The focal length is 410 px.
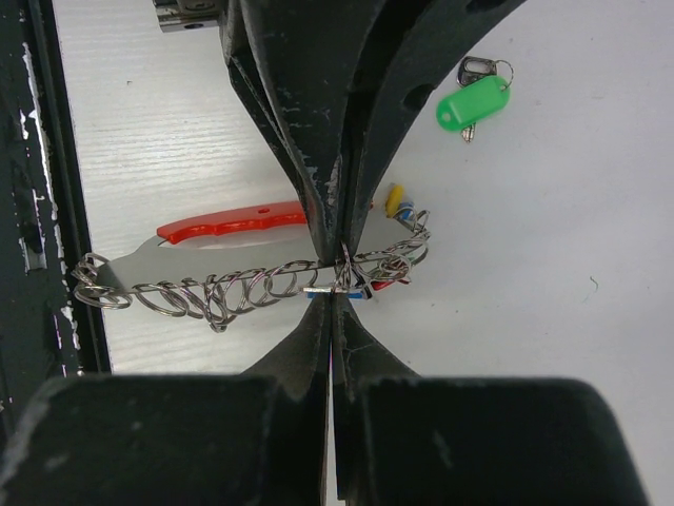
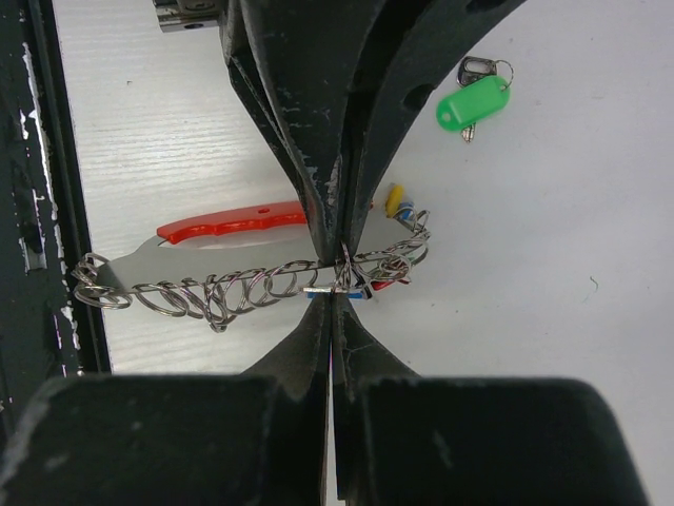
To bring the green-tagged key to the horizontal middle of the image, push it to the left.
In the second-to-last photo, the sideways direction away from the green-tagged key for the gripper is left.
